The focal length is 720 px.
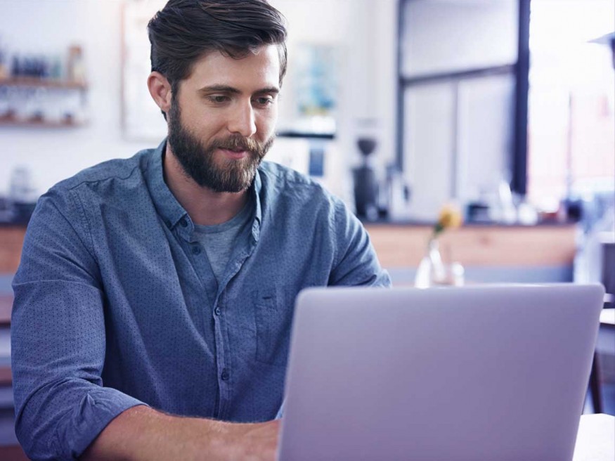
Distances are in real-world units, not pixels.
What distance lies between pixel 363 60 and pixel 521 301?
18.9ft

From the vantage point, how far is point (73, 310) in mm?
1074

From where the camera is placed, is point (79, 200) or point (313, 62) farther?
point (313, 62)

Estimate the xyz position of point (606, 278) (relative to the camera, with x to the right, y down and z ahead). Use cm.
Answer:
(100, 16, 241)

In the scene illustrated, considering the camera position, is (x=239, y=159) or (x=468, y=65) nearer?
(x=239, y=159)

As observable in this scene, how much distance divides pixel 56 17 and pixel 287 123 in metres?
1.96

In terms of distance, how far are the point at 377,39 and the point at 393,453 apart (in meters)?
5.89

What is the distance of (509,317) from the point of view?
28.7 inches

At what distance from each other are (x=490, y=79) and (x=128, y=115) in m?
2.88

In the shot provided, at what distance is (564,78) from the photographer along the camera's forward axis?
5.77 metres

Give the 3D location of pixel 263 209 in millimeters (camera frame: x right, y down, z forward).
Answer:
(-86, -42, 1390)

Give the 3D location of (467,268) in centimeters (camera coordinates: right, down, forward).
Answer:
(84, 20, 376)

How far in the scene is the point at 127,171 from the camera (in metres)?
1.33

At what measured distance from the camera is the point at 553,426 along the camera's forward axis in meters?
0.79

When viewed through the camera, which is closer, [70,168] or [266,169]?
[266,169]

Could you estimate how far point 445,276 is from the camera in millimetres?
2533

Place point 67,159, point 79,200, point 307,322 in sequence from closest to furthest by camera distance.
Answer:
point 307,322 < point 79,200 < point 67,159

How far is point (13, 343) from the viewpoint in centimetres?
106

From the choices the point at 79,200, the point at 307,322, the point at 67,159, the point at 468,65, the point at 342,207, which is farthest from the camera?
the point at 468,65

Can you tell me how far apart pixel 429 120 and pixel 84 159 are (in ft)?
9.65

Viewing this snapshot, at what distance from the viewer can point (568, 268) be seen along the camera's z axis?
13.4ft

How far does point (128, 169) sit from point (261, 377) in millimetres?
457

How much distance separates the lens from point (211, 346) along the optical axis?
4.16 feet
